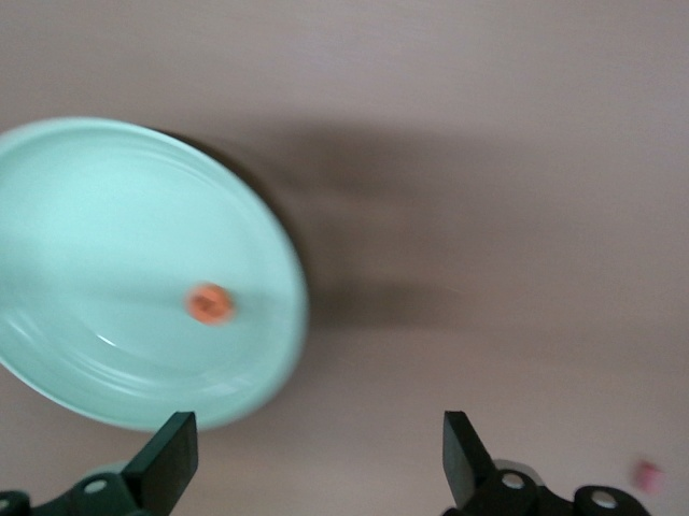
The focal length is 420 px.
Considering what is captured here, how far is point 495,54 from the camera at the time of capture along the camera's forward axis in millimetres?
207

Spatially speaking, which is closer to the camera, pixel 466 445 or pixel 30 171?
pixel 466 445

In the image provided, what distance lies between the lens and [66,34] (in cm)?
20.4

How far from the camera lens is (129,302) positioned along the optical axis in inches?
10.15

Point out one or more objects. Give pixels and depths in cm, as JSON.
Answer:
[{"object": "green plate", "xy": [97, 215], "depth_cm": 23.4}]

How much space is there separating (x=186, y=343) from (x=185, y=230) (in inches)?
3.07

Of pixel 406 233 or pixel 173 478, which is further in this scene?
pixel 406 233

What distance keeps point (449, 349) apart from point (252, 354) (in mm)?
129

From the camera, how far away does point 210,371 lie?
274 millimetres

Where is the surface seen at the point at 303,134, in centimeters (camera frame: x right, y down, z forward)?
(-2.4, -6.9, 22.3)

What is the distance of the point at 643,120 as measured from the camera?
220mm

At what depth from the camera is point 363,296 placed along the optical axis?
0.262 m

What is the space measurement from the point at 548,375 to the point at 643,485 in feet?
0.481

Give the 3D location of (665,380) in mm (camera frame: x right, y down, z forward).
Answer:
(223, 82, 290)

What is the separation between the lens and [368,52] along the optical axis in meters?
0.207

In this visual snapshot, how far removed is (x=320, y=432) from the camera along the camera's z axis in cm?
30.8

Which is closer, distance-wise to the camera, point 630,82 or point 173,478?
point 173,478

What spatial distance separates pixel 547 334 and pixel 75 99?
1.016 ft
